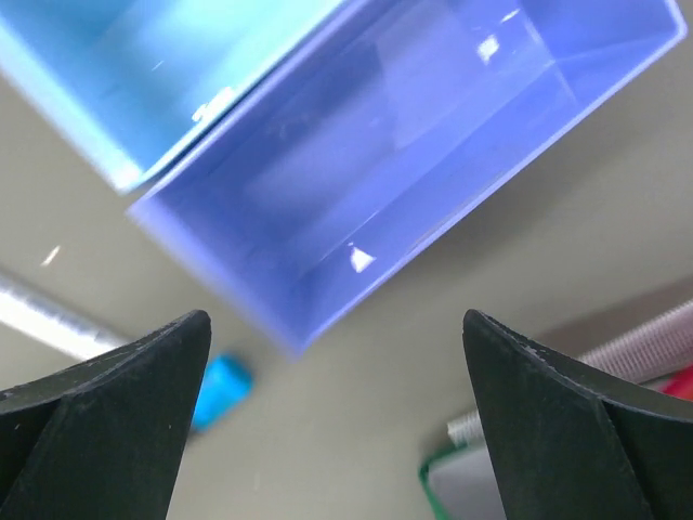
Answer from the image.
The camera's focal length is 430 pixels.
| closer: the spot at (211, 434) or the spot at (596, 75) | the spot at (596, 75) |
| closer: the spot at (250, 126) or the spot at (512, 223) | the spot at (250, 126) |
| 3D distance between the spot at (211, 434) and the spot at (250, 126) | 0.170 meters |
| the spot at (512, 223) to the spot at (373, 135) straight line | 0.083 meters |
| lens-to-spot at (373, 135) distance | 0.200 meters |
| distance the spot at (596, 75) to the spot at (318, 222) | 0.130 meters |
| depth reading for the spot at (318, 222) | 0.209 meters |
